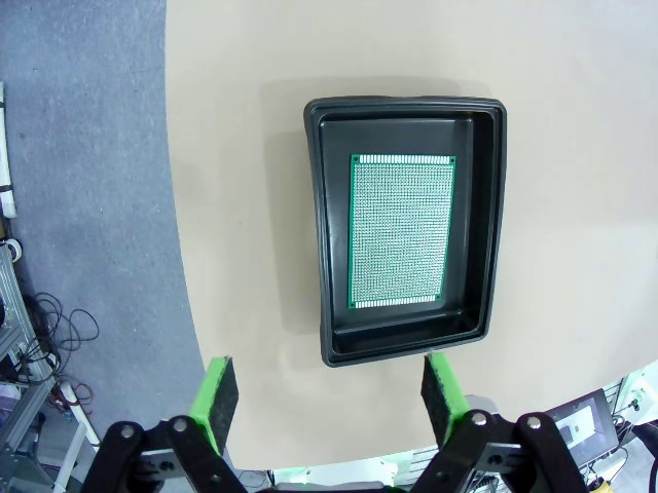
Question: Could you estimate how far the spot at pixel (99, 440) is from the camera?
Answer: around 1390mm

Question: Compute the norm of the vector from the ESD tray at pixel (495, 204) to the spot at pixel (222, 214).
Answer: around 194mm

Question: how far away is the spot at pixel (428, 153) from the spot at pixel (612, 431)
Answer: around 798mm

